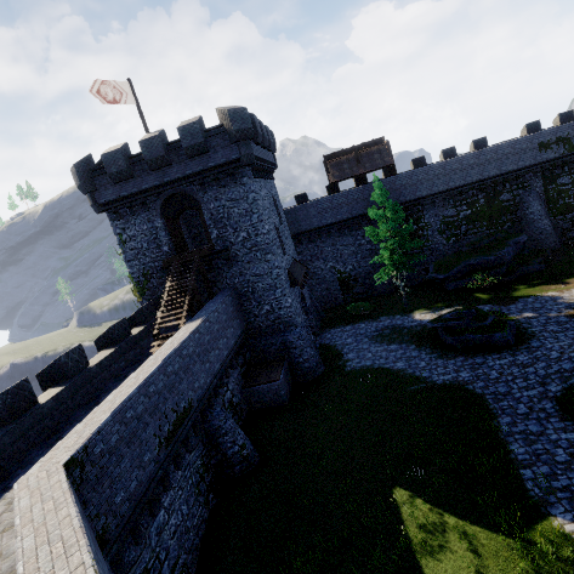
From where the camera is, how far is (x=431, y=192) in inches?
1384

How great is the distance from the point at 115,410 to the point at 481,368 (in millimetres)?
16697

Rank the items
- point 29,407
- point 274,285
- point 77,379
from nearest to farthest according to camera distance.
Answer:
1. point 29,407
2. point 77,379
3. point 274,285

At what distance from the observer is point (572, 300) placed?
24.2 meters

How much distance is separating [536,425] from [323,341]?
1666 cm

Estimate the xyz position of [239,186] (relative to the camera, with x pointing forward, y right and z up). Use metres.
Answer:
(23.51, -2.92, 6.24)

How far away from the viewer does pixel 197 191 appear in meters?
23.9

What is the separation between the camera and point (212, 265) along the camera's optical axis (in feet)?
81.9

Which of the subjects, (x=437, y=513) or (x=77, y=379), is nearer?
(x=437, y=513)

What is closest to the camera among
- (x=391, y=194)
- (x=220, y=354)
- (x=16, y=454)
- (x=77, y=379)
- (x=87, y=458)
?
(x=87, y=458)

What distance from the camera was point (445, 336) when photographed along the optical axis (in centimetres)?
2264

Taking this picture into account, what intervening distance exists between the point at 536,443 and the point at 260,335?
52.4 feet

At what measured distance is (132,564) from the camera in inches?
448

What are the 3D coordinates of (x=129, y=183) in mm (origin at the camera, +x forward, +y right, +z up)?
(23755, -9803, 6460)

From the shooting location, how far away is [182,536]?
14.0m

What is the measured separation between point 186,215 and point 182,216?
15.3 inches

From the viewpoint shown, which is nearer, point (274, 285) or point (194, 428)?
point (194, 428)

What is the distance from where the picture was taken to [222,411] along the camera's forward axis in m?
18.0

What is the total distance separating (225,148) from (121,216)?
26.9ft

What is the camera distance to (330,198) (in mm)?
36268

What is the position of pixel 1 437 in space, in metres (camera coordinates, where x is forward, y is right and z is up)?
(12.17, -8.72, -4.55)

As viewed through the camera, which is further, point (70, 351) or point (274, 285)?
point (274, 285)

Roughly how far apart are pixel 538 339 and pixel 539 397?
4.93m
